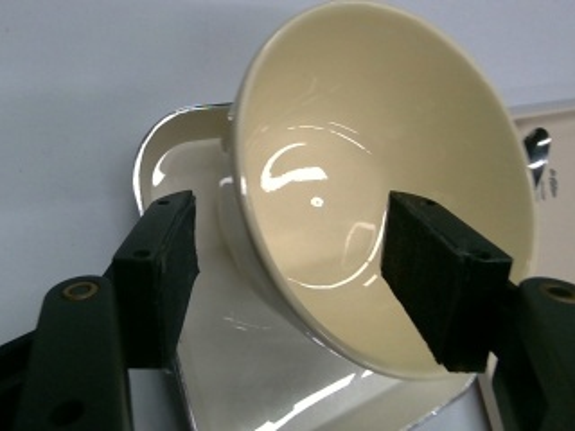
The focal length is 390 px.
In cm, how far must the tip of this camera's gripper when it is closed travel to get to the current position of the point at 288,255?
5.6

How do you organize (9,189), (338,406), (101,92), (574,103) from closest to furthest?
(9,189), (101,92), (338,406), (574,103)

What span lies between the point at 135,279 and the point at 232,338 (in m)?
0.094

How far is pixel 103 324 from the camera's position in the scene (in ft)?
0.194

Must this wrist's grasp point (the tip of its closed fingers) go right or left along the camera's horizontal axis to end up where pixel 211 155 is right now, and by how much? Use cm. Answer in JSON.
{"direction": "left", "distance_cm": 3.3}

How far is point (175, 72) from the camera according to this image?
0.545ft

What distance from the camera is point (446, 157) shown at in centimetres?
17.2

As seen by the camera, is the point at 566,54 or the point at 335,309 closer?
the point at 335,309

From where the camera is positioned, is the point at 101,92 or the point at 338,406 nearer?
the point at 101,92

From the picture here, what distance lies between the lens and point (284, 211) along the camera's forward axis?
0.170 meters

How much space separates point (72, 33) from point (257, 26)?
8.5 centimetres

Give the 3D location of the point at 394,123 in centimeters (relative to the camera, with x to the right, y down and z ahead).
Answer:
(4.6, -4.1, 17.5)

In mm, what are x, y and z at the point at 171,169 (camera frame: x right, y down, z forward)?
(-48, -19, 157)

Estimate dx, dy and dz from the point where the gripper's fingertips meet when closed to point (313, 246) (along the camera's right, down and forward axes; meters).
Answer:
(0.012, 0.012, 0.061)

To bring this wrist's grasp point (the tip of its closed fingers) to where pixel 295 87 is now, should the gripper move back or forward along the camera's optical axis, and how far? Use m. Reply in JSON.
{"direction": "forward", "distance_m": 0.040}

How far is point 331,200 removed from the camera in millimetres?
183

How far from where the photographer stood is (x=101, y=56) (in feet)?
0.502

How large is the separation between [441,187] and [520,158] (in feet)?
0.103

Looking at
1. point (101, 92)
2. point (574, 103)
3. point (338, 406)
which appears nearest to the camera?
point (101, 92)

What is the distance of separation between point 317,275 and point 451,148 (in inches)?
3.07

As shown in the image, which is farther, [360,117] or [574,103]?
[574,103]

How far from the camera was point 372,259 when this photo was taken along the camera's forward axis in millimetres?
183

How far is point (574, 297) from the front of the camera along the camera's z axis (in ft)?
0.232

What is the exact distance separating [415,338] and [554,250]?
0.616 ft

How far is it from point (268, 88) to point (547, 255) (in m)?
0.228

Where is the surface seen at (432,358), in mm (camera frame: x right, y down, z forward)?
(44, 44, 124)

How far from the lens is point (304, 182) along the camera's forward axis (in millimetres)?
178
